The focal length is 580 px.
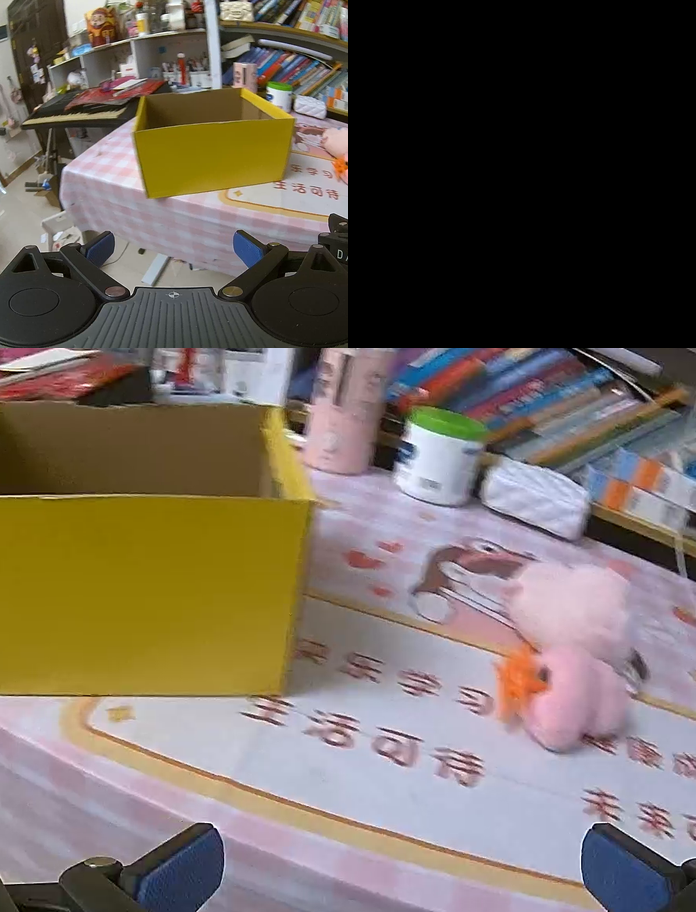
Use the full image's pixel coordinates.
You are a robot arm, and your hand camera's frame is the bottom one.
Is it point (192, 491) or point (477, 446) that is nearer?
point (192, 491)

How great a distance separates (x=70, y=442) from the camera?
0.416 m

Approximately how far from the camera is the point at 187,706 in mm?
314

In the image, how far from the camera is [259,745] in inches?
11.76

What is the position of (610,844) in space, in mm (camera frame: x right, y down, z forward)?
(54, 44, 106)

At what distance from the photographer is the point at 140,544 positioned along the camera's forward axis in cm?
26.1

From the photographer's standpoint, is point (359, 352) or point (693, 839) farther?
point (359, 352)

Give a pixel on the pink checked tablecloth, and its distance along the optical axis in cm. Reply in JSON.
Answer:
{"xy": [341, 851], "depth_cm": 25.3}

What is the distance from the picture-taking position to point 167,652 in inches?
11.79

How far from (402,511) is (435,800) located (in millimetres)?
406

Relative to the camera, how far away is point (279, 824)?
0.260 m

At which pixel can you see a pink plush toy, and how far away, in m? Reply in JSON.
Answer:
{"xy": [569, 665], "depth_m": 0.333}

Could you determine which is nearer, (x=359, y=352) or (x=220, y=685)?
(x=220, y=685)

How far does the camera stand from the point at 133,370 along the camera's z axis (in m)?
0.787

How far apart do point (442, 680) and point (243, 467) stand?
0.238 m

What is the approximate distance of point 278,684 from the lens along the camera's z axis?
32.9cm

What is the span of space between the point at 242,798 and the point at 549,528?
20.89 inches

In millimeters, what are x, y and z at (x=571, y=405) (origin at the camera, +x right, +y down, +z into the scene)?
(300, -320, 724)

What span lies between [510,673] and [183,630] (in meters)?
0.192

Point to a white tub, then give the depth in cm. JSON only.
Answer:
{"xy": [440, 459], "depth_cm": 64.2}
